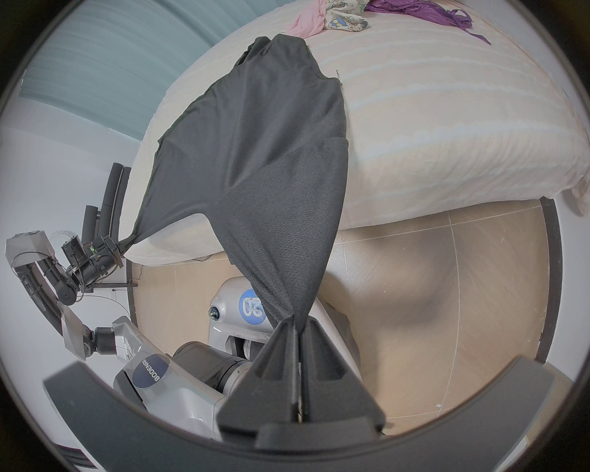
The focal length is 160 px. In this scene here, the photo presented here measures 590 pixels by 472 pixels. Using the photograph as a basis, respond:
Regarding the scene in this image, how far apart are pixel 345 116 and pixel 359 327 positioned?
0.602 m

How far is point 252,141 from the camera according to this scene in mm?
199

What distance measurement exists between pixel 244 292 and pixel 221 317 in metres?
0.123

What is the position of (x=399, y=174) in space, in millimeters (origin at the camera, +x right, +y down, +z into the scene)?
(128, -75, 165)

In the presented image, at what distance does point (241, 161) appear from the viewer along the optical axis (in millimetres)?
198

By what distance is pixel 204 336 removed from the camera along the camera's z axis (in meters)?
0.822

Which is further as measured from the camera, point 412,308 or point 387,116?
point 412,308

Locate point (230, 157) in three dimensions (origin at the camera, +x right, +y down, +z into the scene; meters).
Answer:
(-0.092, -0.112, 0.205)

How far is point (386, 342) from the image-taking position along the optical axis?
1.466ft

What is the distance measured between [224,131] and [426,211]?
384mm

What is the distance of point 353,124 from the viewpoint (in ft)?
0.536

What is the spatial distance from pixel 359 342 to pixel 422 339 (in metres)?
0.227

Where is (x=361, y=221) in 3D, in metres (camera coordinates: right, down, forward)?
(0.120, -0.026, 0.273)

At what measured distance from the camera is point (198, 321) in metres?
0.855

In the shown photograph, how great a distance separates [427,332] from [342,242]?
0.452m

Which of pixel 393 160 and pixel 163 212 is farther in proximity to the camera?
pixel 163 212

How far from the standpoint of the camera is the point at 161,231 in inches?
13.34

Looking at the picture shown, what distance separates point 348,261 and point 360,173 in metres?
0.428

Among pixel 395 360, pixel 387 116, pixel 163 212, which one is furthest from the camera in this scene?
pixel 395 360

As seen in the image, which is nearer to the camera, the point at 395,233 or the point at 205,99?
the point at 205,99

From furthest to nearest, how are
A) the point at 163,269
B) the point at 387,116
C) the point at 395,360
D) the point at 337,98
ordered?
the point at 163,269 → the point at 395,360 → the point at 337,98 → the point at 387,116

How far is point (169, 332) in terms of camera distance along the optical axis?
3.368ft

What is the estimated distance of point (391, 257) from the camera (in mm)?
491
